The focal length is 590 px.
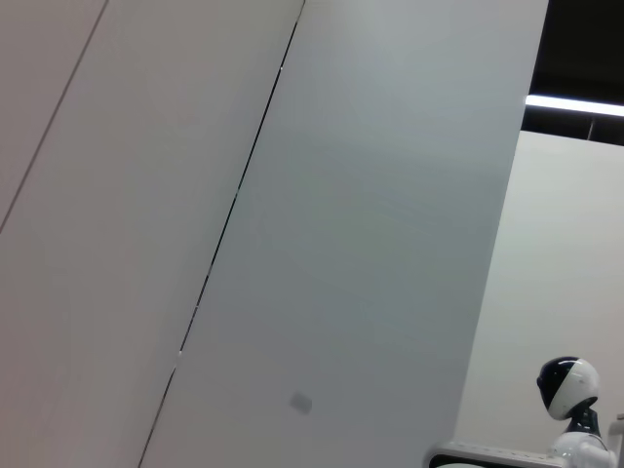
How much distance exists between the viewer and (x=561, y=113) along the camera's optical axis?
362.8cm

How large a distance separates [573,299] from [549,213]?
399mm

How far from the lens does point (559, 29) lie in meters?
3.44

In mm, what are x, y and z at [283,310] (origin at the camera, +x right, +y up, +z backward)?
(-32, -107, -858)

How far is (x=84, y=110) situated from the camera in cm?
58.1

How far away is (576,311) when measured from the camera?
2.49 metres

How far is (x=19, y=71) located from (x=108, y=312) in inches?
11.52

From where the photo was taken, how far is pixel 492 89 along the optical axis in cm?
93.2

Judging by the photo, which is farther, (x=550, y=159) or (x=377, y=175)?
(x=550, y=159)

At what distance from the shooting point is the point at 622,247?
2566 millimetres

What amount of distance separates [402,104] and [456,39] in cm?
14.7

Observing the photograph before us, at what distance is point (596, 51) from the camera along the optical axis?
135.85 inches

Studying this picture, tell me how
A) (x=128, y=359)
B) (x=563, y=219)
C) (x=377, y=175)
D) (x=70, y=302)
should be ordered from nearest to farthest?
(x=70, y=302), (x=128, y=359), (x=377, y=175), (x=563, y=219)

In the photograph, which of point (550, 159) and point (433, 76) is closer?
point (433, 76)

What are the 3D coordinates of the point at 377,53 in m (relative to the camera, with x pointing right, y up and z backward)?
(0.120, 0.304, -0.989)

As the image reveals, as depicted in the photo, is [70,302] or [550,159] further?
[550,159]

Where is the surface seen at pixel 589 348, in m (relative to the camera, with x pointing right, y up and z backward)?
(1.148, -0.454, -2.427)

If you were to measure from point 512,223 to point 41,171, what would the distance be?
2409mm

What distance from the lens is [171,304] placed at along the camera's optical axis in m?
0.81

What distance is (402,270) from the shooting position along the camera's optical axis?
0.85m

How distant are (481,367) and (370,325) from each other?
68.54 inches

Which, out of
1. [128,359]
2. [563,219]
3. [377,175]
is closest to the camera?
[128,359]

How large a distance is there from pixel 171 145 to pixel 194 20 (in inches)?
6.08
